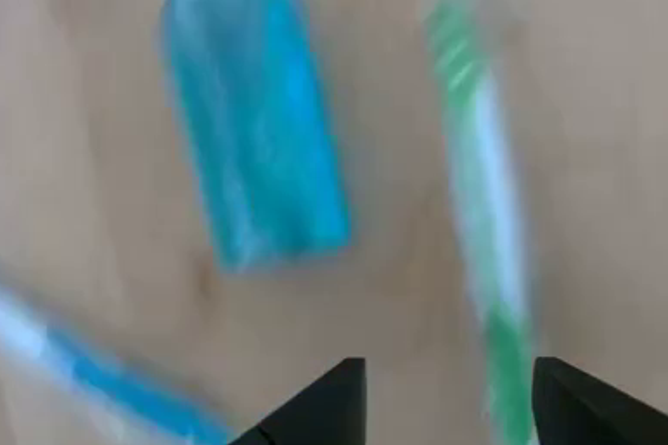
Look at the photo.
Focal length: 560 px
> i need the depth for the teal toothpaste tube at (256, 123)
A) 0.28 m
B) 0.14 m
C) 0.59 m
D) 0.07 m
B)
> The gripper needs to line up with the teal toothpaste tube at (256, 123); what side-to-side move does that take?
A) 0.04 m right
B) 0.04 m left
B)
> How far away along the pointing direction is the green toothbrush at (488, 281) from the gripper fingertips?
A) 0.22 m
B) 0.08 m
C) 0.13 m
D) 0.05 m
D)
